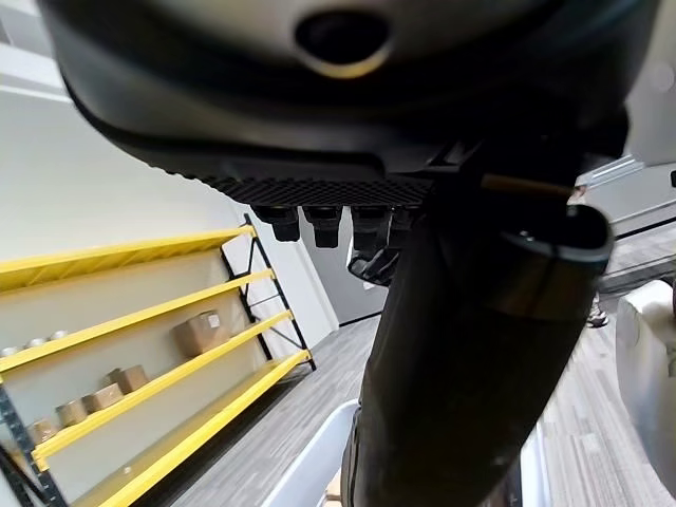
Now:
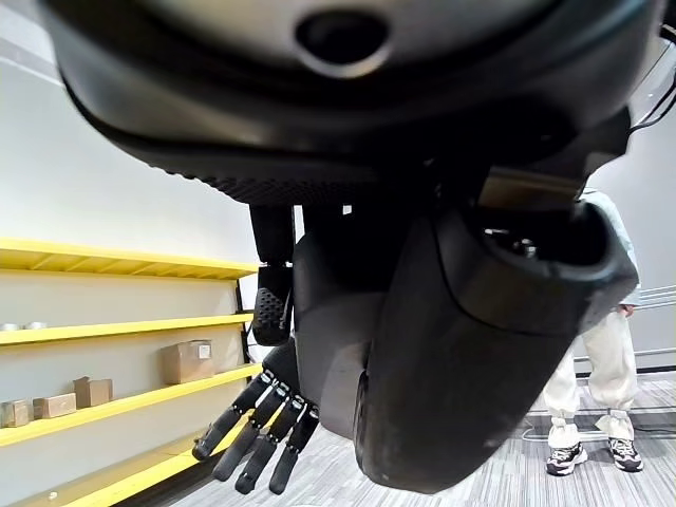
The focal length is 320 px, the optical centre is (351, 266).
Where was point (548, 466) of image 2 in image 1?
hidden
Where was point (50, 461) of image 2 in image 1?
[114, 442]
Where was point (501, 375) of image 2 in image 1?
on the gripper
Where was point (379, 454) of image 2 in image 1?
on the gripper
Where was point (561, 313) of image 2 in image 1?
on the gripper
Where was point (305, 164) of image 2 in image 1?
on the gripper
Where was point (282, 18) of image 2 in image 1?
on the gripper
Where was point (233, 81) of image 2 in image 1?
on the gripper
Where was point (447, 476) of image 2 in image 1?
on the gripper
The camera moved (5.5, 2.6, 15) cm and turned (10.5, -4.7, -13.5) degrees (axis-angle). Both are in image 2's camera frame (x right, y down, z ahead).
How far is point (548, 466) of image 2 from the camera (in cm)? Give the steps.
Same point in image 1: hidden, so can't triangulate
Depth by eye: about 119.0 cm
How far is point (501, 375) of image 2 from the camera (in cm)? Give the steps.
Same point in image 1: it moves with the camera, so can't triangulate
Depth by eye: about 7.3 cm
